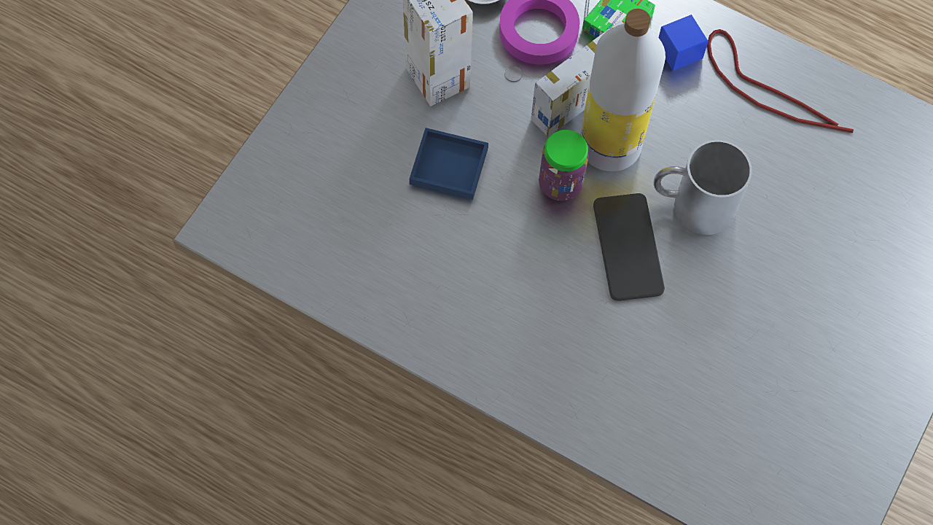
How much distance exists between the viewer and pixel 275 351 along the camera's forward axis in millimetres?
2555

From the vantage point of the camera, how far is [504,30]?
6.820ft

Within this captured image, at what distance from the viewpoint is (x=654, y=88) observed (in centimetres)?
184.5

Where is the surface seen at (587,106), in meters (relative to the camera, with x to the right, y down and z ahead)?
(0.160, -0.207, 1.926)

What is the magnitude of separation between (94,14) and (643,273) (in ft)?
4.60

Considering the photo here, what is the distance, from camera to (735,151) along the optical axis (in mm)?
1912

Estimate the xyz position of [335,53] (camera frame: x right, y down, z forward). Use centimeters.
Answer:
(-18.8, -30.0, 208.6)

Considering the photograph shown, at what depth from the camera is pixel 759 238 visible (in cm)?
197.7

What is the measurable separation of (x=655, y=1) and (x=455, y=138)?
379mm

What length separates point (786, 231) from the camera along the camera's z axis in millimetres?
1983

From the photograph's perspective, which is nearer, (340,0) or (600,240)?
(600,240)

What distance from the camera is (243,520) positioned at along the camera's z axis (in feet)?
7.98

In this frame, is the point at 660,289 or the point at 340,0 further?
the point at 340,0

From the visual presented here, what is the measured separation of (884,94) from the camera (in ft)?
6.80

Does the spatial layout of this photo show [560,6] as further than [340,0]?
No

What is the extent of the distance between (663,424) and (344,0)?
1.32 m

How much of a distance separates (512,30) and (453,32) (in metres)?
0.19
